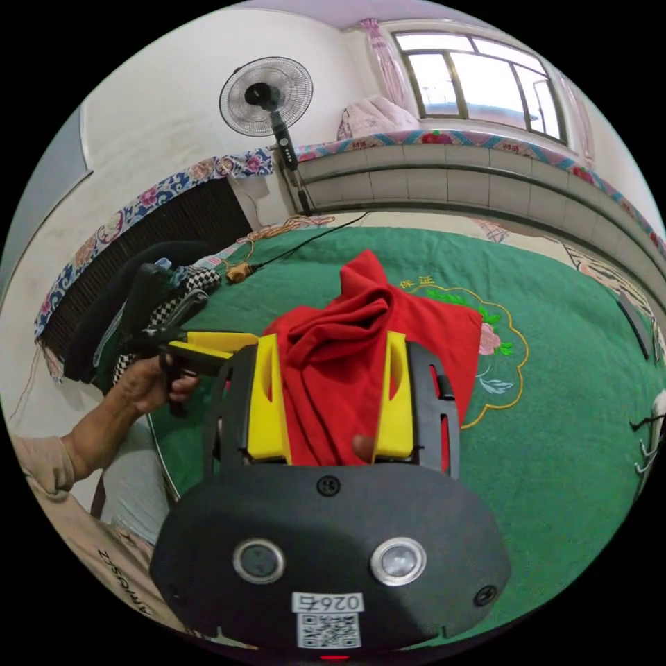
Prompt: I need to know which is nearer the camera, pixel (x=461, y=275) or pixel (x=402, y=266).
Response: It's pixel (x=461, y=275).

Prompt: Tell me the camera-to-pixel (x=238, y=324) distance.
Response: The camera is 43.8 centimetres from pixel (x=238, y=324).

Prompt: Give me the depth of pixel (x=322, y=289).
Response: 43.7 centimetres, roughly.

